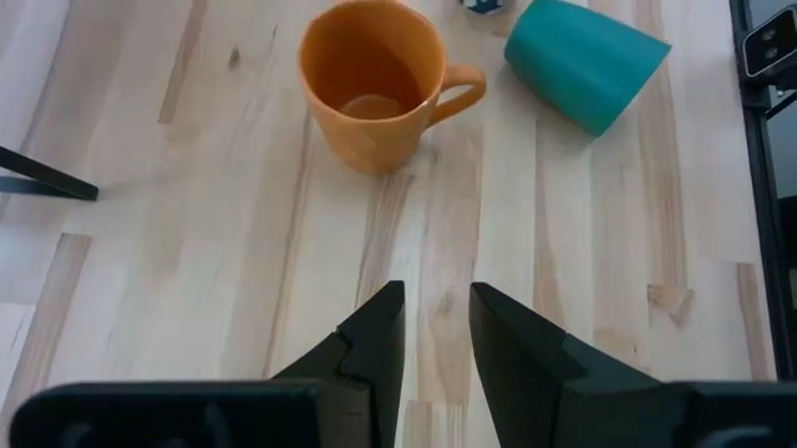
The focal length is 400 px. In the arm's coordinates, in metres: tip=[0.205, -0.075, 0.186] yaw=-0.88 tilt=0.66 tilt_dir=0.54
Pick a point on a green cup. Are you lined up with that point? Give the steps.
Green cup: pixel (579, 56)
Where the gripper would land if it went straight down: (386, 333)
Offset right in the picture ≈ 0.127 m
Offset up in the picture ≈ 0.184 m
Picture right, in the arm's axes = (cos(yaw), sin(yaw)) = (cos(-0.88), sin(-0.88)) = (0.637, -0.771)
Picture up, in the arm's axes = (-sin(yaw), cos(yaw)) = (0.771, 0.637)
Move = offset right * picture right + offset up * picture up = 0.127 * (0.637, -0.771) + 0.184 * (0.771, 0.637) = (0.223, 0.019) m
New position = tip + move = (0.205, -0.075) + (0.223, 0.019) = (0.428, -0.056) m
Length of the move = sqrt(0.223^2 + 0.019^2) = 0.224 m
Lined up (within 0.02 m)? 0.224 >= 0.02, so no
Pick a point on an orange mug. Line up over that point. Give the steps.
Orange mug: pixel (377, 75)
Where the gripper would land if it went straight down: (386, 333)
Offset right in the picture ≈ -0.011 m
Offset up in the picture ≈ 0.187 m
Picture right, in the arm's axes = (cos(yaw), sin(yaw)) = (cos(-0.88), sin(-0.88)) = (0.637, -0.771)
Picture up, in the arm's axes = (-sin(yaw), cos(yaw)) = (0.771, 0.637)
Move = offset right * picture right + offset up * picture up = -0.011 * (0.637, -0.771) + 0.187 * (0.771, 0.637) = (0.137, 0.128) m
New position = tip + move = (0.205, -0.075) + (0.137, 0.128) = (0.342, 0.053) m
Length of the move = sqrt(0.137^2 + 0.128^2) = 0.187 m
Lined up already (within 0.02 m)? 0.187 >= 0.02, so no
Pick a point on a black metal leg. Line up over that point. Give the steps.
Black metal leg: pixel (51, 182)
Where the gripper would land if it went straight down: (386, 333)
Offset right in the picture ≈ -0.221 m
Offset up in the picture ≈ 0.092 m
Picture right, in the arm's axes = (cos(yaw), sin(yaw)) = (cos(-0.88), sin(-0.88)) = (0.637, -0.771)
Picture up, in the arm's axes = (-sin(yaw), cos(yaw)) = (0.771, 0.637)
Move = offset right * picture right + offset up * picture up = -0.221 * (0.637, -0.771) + 0.092 * (0.771, 0.637) = (-0.070, 0.229) m
New position = tip + move = (0.205, -0.075) + (-0.070, 0.229) = (0.135, 0.154) m
Length of the move = sqrt((-0.070)^2 + 0.229^2) = 0.239 m
Lined up already (within 0.02 m)? 0.239 >= 0.02, so no
